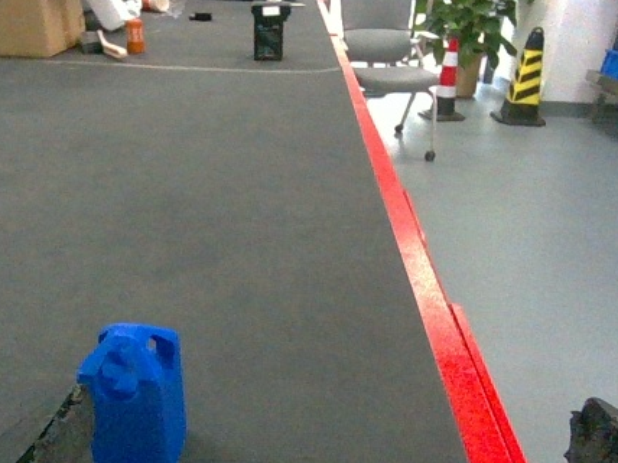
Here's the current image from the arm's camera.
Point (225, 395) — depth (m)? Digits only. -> 0.40
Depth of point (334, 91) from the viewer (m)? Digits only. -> 1.24
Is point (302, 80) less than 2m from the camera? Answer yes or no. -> yes
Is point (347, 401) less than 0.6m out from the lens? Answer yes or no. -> yes
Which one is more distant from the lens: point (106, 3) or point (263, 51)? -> point (106, 3)
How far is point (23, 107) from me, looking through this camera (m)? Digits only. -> 1.04
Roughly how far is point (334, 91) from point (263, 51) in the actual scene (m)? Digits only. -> 0.37
